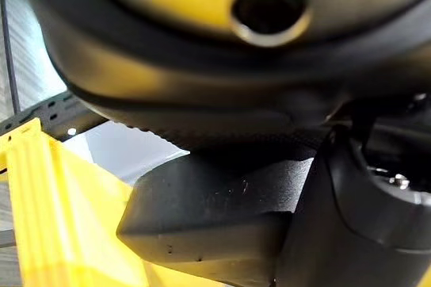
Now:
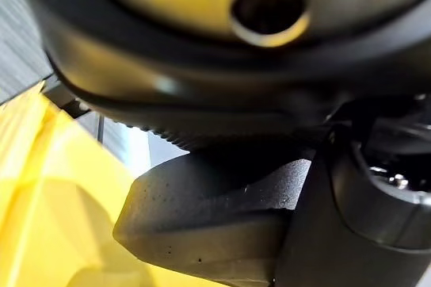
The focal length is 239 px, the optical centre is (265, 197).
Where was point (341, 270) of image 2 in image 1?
on the gripper
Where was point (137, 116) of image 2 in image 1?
on the gripper
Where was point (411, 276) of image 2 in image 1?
on the gripper
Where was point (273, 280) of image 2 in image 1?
on the gripper
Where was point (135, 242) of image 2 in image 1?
on the gripper
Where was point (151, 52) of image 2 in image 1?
on the gripper
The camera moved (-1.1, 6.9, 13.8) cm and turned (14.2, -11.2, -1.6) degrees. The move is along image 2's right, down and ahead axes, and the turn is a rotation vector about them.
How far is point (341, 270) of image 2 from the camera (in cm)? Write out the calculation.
Match in image 1: it moves with the camera, so can't triangulate
Estimated depth ≈ 6.3 cm
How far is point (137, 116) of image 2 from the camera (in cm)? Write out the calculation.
Match in image 1: it moves with the camera, so can't triangulate
Estimated depth ≈ 6.2 cm
